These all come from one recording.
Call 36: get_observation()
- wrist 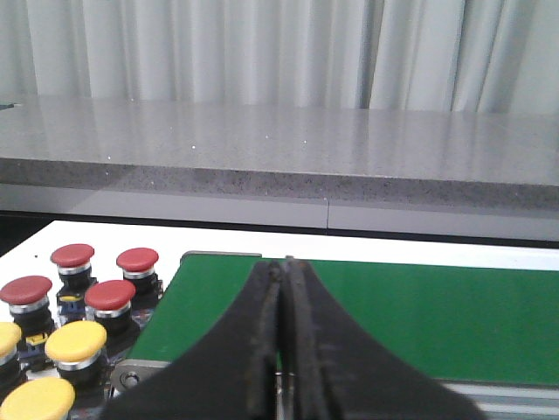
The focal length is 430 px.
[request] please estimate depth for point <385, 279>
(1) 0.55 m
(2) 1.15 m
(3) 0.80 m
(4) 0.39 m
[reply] 4
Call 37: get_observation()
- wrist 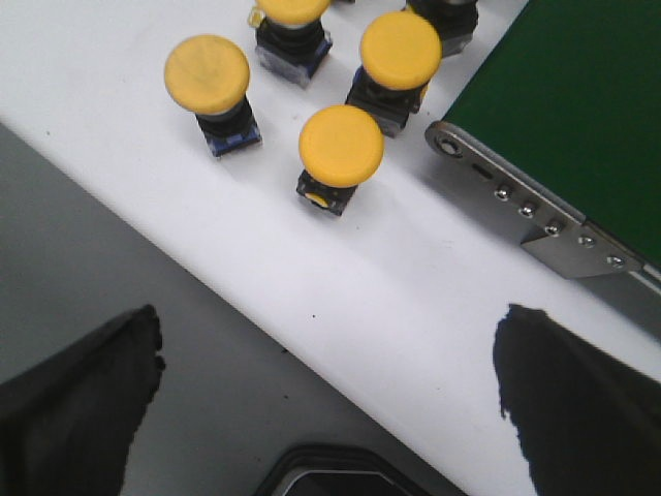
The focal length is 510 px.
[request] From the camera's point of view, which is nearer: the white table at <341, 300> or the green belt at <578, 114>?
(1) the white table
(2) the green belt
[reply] 2
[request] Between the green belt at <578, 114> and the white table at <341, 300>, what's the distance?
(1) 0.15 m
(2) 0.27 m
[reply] 1
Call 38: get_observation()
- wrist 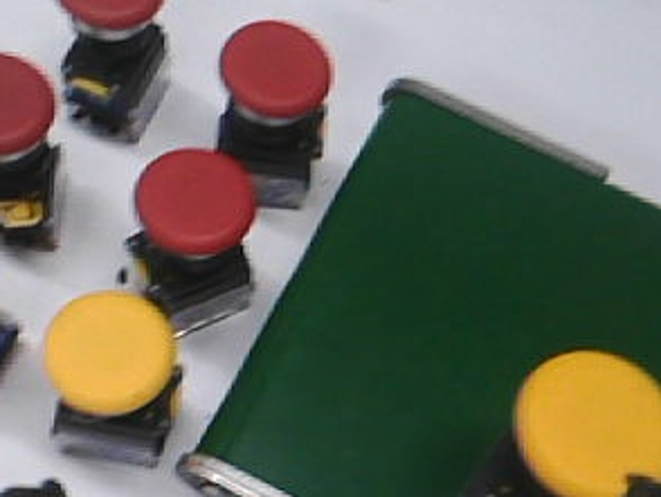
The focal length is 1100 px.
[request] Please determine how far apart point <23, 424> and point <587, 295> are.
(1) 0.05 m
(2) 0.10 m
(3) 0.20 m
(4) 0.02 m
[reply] 3
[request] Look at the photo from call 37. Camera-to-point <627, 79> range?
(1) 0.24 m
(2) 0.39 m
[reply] 1
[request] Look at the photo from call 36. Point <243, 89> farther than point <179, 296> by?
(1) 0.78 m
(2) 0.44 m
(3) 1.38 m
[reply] 1
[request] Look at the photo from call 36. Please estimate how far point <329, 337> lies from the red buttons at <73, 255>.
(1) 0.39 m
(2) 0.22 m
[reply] 1
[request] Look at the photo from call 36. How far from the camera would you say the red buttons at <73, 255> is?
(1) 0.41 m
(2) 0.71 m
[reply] 1
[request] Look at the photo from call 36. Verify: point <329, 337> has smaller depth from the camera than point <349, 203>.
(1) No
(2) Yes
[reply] 2
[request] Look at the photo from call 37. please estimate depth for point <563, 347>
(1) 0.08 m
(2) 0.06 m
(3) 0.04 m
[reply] 1
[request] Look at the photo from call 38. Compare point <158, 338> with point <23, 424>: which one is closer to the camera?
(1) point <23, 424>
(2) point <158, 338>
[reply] 2
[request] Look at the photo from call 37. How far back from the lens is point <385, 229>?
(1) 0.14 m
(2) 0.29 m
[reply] 2
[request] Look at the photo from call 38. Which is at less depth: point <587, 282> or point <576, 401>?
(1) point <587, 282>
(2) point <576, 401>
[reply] 2
